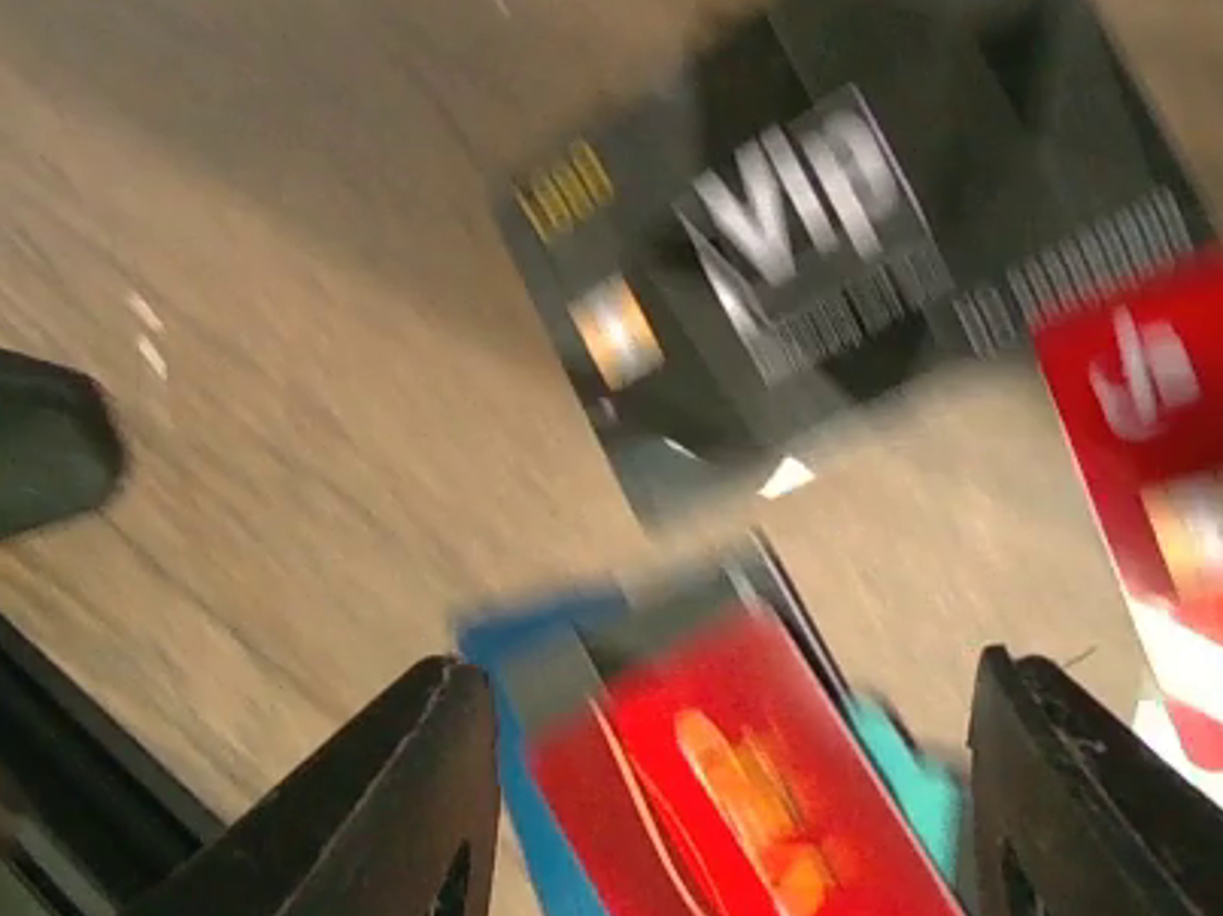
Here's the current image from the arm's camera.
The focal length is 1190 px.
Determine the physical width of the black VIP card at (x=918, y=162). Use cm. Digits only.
4.8
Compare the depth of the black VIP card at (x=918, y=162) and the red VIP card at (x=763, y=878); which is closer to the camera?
black VIP card
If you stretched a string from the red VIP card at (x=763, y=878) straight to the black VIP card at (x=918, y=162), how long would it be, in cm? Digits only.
9.8
